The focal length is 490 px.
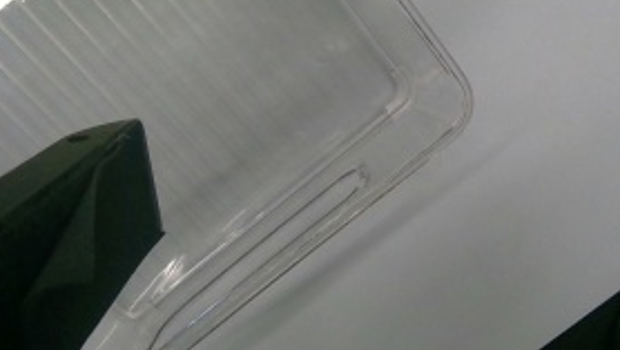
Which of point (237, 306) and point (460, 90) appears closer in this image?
point (460, 90)

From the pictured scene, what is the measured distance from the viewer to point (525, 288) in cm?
21.0

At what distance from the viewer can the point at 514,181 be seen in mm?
199

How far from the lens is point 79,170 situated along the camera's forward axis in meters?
0.073

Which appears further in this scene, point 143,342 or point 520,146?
point 143,342

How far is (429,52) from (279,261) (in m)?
0.105

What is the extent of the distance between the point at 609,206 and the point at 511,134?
0.193ft

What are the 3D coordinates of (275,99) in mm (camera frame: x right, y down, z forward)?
(-13, -29, 191)

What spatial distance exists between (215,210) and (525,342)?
15.3 cm

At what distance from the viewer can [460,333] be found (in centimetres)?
21.5

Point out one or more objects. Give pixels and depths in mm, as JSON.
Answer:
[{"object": "tray", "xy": [438, 101], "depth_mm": 191}]

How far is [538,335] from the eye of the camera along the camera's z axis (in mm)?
216

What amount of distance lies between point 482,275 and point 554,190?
49 mm

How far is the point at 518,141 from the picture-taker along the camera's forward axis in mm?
194

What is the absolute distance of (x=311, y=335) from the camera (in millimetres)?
215

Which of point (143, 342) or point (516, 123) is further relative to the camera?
point (143, 342)

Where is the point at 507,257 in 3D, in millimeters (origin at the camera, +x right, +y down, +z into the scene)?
(88, 37, 206)

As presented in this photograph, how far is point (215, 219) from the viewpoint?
7.98 inches
